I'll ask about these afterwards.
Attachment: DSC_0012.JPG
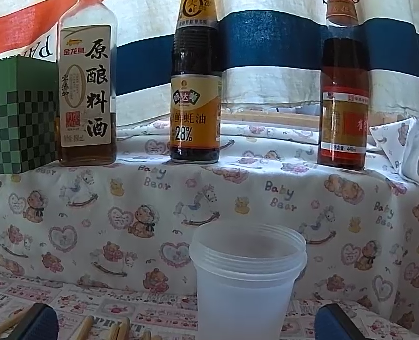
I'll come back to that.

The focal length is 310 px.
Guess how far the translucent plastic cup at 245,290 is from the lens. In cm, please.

20.8 cm.

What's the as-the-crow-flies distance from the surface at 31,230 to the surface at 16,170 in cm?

7.8 cm.

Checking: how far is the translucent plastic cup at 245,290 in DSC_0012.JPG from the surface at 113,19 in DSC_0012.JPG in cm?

31.8 cm.

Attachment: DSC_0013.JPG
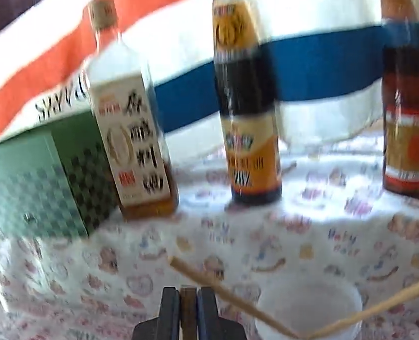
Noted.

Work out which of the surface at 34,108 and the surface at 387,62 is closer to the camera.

The surface at 387,62.

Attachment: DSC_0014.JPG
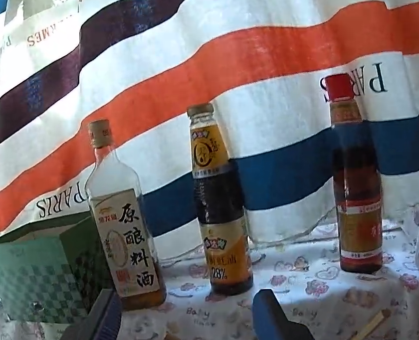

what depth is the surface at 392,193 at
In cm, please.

32.6 cm.

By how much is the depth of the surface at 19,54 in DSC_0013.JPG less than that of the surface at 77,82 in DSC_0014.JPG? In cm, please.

9.1 cm.

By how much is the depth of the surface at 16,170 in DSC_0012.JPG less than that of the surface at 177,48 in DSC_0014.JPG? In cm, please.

9.2 cm.

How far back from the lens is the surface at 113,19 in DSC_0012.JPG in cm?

31.8 cm.

